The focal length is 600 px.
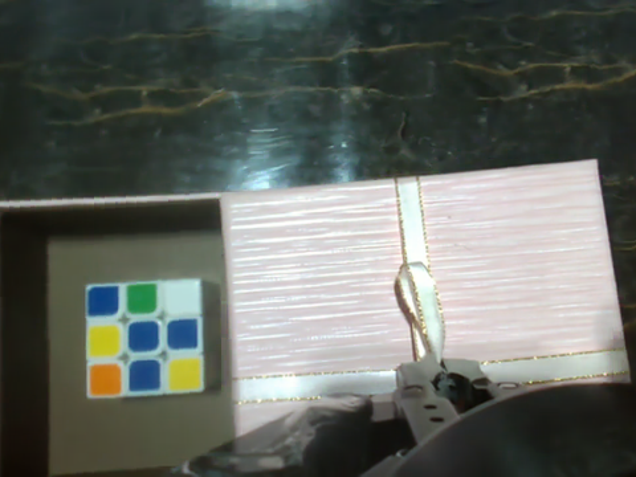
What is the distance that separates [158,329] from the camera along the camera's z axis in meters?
0.333

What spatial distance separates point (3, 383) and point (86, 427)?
0.181ft

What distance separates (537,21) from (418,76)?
0.084 m

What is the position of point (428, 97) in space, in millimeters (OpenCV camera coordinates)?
(69, -88, 374)

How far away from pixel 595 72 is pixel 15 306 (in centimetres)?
38.2

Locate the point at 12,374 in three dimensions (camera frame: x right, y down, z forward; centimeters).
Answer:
(-17.7, 7.9, 35.5)

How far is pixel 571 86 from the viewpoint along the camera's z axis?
37.4cm

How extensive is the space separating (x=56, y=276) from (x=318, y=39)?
21.5 cm

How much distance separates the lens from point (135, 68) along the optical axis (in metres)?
0.376

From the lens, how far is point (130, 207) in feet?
1.199

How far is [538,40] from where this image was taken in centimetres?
37.7

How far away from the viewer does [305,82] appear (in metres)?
0.375

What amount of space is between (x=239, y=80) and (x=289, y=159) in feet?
0.193

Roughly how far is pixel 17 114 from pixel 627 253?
0.382 meters

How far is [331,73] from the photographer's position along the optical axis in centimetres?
37.6

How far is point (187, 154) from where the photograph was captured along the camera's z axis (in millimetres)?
371

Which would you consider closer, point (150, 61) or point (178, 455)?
point (178, 455)

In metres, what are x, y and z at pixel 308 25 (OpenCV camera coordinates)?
(-0.006, -0.133, 0.379)

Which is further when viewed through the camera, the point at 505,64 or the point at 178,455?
the point at 505,64

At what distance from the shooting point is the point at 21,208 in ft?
1.191
